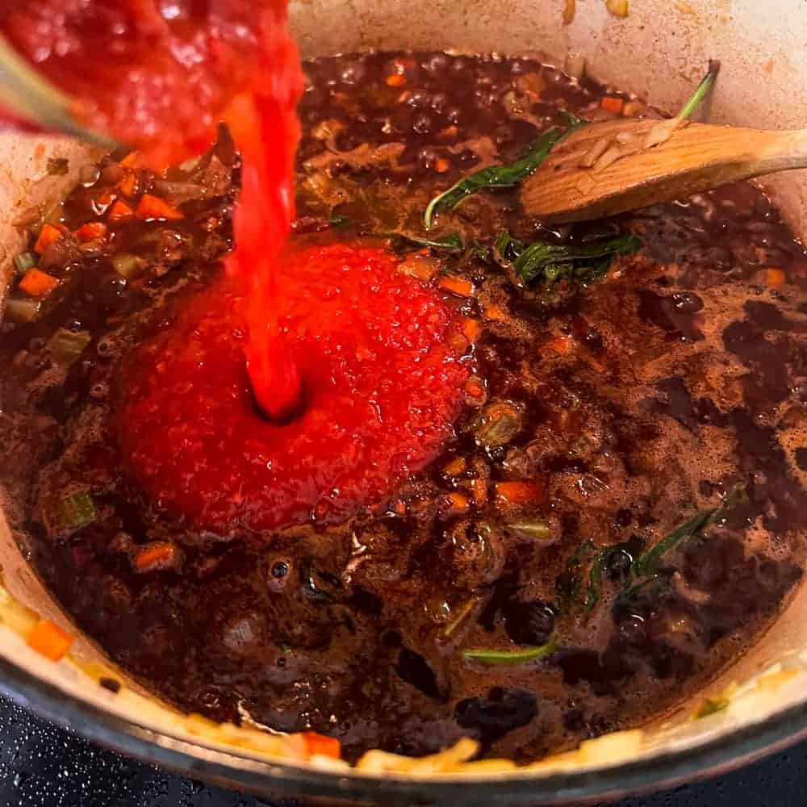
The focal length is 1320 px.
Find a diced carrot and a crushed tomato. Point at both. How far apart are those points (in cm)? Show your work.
Diced carrot: pixel (518, 492), depth ≈ 38.5 cm
Crushed tomato: pixel (344, 393), depth ≈ 39.8 cm
Difference across the image ≈ 5.9 cm
Depth difference = 39.8 - 38.5 = 1.3 cm
Distance = √(difference across the image² + depth difference²) = √(5.9² + 1.3²) = 6.0 cm
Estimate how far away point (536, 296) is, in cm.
43.5
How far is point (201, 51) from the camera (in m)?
0.34
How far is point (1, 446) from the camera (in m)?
0.39
